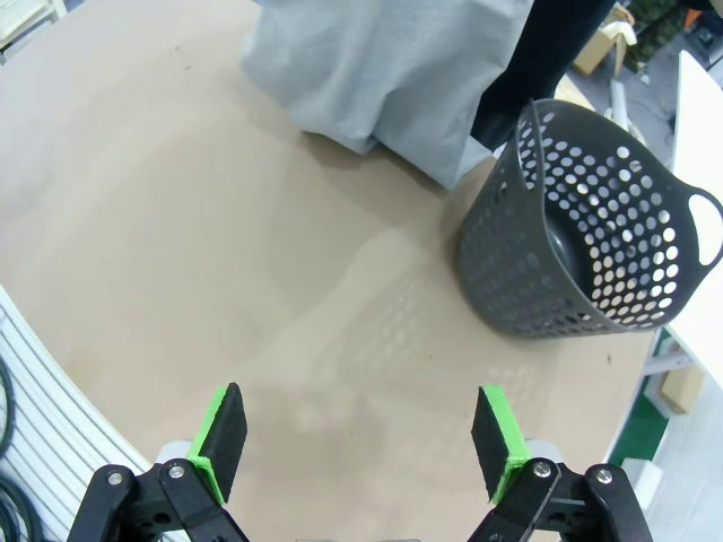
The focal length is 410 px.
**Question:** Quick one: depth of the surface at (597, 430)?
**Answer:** About 47.2 cm.

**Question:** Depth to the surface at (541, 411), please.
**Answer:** 46.5 cm.

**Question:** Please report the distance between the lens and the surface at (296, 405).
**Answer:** Roughly 41.5 cm from the viewpoint.

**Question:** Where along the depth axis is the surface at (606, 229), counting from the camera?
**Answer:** That's 45.8 cm.

